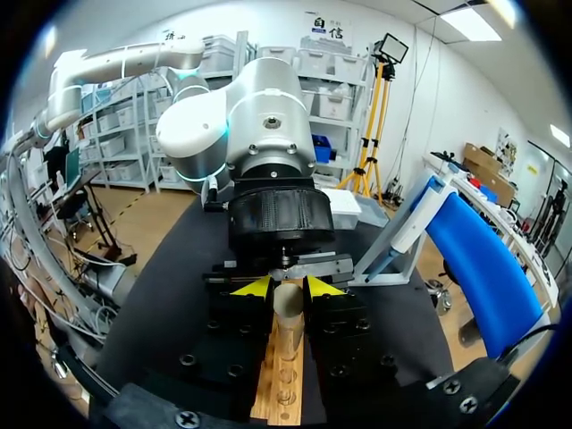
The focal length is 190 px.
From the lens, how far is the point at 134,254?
118.8 cm

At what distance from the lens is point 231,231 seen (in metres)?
0.106

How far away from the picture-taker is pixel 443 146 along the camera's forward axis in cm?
200.2

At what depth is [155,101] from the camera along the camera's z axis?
57.44 inches

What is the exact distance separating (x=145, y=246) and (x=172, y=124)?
5.455 feet

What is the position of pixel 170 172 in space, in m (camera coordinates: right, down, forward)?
(-1.472, -0.443, 1.957)

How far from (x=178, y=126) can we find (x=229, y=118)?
0.066 m

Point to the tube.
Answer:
[286, 343]

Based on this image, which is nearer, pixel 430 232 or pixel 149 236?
pixel 430 232

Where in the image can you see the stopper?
(288, 303)

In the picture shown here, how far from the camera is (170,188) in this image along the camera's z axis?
6.633 feet

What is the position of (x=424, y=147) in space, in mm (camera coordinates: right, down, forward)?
(1910, -876, 2063)

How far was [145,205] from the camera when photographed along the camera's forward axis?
1809 mm

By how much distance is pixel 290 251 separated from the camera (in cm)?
12.2

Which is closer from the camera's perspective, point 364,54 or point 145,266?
point 145,266

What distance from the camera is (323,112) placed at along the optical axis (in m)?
1.496

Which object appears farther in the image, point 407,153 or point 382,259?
point 407,153

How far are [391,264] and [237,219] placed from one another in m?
0.460

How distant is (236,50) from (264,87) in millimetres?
1713
